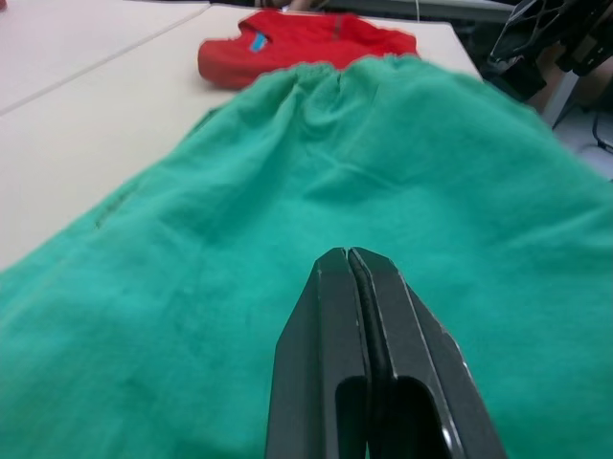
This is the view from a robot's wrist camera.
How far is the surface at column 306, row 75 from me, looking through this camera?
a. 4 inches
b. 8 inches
b
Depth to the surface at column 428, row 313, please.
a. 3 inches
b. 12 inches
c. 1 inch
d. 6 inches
a
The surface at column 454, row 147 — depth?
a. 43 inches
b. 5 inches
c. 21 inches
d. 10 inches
b
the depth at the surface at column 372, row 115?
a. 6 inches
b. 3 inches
a
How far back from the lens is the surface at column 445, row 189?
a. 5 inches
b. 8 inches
a
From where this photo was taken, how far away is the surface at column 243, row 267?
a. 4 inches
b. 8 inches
a
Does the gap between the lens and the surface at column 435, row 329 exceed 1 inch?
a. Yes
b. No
a
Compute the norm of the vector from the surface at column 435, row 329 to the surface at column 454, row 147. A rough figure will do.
3 inches.
